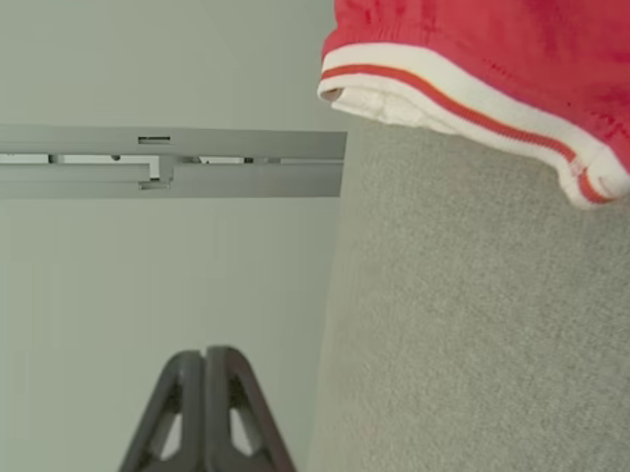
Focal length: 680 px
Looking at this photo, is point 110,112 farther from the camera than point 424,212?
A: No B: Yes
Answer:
B: Yes
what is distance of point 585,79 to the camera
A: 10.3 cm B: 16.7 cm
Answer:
B: 16.7 cm
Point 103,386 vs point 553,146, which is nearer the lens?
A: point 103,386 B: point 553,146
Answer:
B: point 553,146
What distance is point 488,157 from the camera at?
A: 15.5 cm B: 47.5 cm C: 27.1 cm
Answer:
C: 27.1 cm
